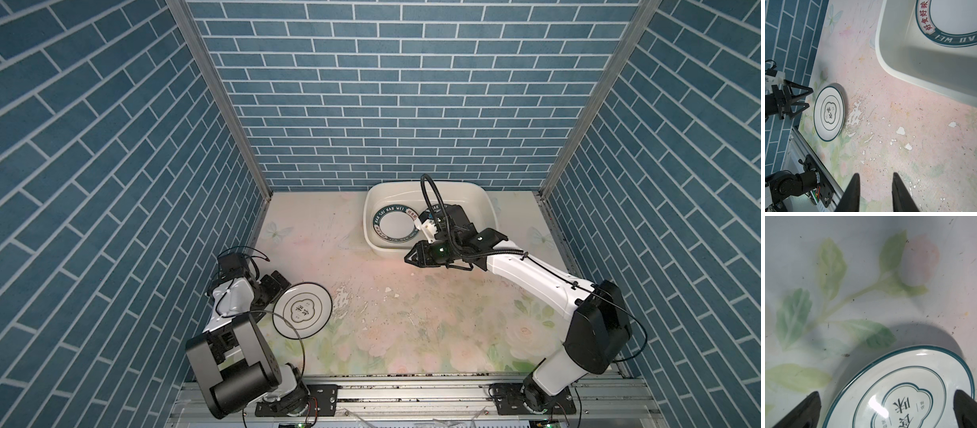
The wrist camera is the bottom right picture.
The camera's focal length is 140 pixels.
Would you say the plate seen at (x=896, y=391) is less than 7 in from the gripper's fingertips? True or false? true
